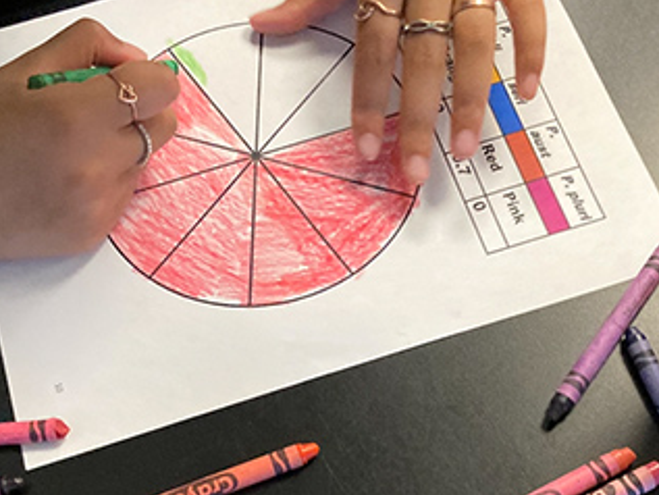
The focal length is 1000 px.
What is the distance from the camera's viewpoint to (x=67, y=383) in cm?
60

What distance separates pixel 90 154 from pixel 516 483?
33cm

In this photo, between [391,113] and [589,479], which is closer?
[589,479]

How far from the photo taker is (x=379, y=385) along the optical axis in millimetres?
600

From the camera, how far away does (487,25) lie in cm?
68

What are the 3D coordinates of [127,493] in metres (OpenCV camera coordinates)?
(-0.12, 0.14, 0.58)

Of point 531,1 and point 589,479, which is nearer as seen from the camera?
point 589,479

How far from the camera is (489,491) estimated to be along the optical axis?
0.57 m

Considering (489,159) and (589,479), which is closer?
(589,479)

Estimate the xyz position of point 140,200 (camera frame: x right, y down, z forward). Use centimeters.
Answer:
(-13, -3, 66)

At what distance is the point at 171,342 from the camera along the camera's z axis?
2.01ft

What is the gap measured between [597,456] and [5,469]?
35cm

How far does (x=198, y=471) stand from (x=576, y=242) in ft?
0.91

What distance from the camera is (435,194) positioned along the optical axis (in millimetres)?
660

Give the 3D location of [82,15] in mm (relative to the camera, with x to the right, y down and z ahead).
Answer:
(-179, -167, 718)

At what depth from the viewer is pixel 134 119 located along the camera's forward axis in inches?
25.4

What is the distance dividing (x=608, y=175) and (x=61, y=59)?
369 mm

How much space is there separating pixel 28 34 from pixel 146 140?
142mm

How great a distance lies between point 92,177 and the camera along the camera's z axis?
62 centimetres

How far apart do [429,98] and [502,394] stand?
0.20 meters

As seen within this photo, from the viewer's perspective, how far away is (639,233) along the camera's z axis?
2.10ft
